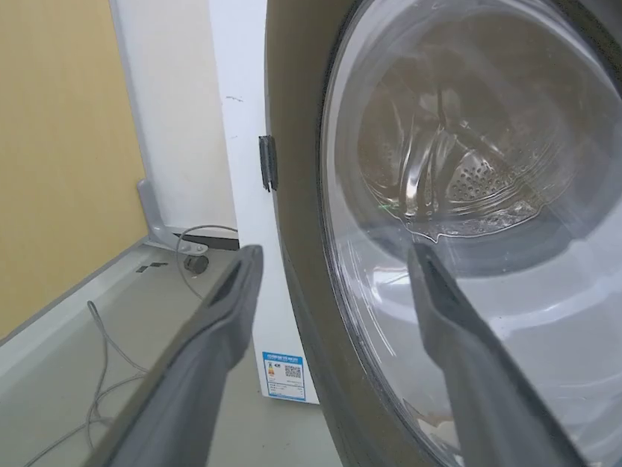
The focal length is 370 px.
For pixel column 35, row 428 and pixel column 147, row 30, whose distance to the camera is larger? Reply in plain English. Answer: Between pixel column 35, row 428 and pixel column 147, row 30, the object deeper in the scene is pixel column 147, row 30.
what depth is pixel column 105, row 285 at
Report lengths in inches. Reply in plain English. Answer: From the viewpoint of this photo, pixel column 105, row 285 is 40.7 inches away.
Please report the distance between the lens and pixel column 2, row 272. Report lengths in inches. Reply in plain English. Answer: Seen from the camera, pixel column 2, row 272 lies at a depth of 30.3 inches.
